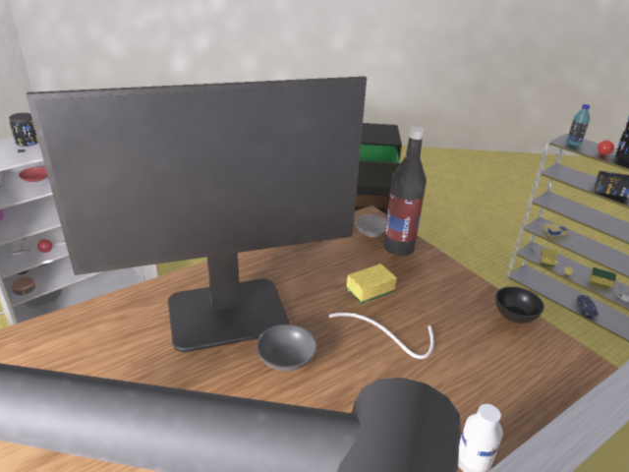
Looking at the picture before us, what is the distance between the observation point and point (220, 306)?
101.8 cm

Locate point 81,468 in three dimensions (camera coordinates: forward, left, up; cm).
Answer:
(74.2, 33.4, -33.3)

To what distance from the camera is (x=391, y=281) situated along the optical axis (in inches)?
42.60

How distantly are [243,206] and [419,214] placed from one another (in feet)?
1.49

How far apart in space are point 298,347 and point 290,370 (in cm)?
7.4

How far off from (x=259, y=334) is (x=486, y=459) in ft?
1.44

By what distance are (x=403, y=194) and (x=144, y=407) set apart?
841 mm

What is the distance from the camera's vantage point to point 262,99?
31.90 inches

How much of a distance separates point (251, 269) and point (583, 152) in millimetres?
1658

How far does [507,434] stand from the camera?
2.680 ft

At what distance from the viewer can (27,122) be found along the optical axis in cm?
197.0

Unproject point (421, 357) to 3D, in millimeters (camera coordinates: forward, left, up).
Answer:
(942, -195, -222)

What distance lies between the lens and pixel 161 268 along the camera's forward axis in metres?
2.58

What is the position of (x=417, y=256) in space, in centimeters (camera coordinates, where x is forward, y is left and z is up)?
(122.3, -24.3, -4.8)

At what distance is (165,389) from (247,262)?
77.2 centimetres

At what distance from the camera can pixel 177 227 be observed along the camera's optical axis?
2.905ft

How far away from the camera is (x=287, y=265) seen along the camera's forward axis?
1.17 m

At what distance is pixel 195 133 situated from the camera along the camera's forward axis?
80.7cm

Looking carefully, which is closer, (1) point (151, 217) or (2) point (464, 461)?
(2) point (464, 461)

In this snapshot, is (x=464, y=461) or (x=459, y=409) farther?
(x=459, y=409)
